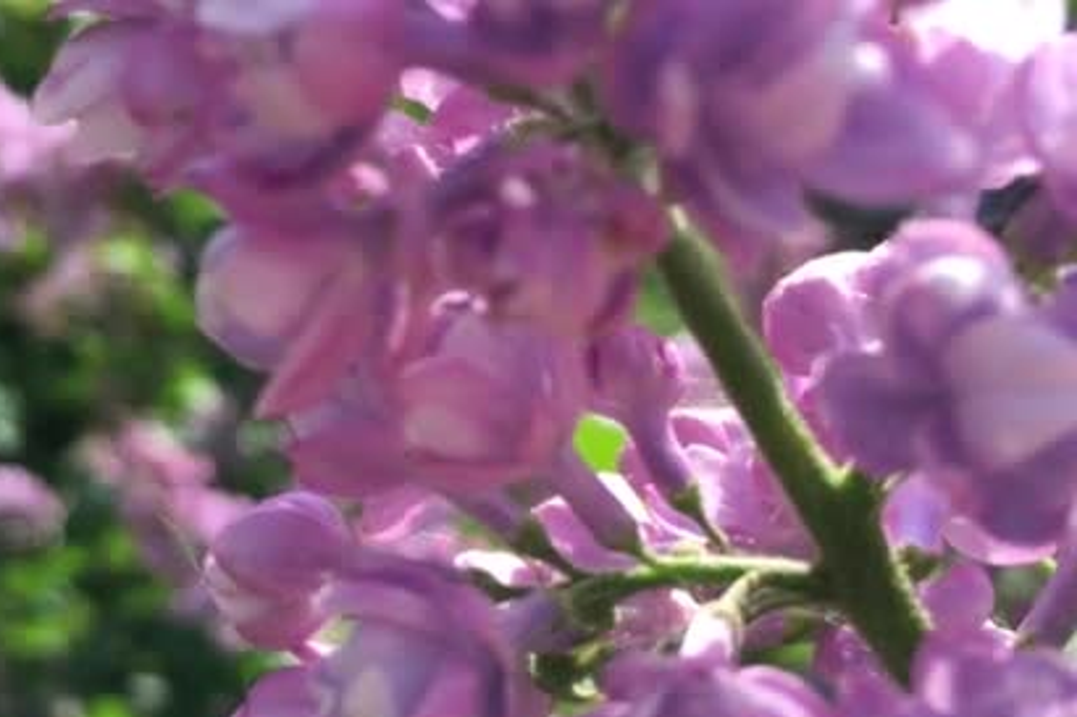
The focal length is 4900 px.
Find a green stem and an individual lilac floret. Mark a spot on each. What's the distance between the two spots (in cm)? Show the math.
Green stem: at (799, 460), depth ≈ 32.1 cm
Individual lilac floret: at (392, 699), depth ≈ 31.3 cm
Gap in the image plane ≈ 3.1 cm
Depth gap = 32.1 - 31.3 = 0.8 cm
Straight-line distance = sqrt(gap in the image plane^2 + depth gap^2) = sqrt(3.1^2 + 0.8^2) = 3.2 cm
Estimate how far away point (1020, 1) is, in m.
0.325
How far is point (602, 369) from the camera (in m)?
0.323
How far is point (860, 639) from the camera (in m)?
0.328
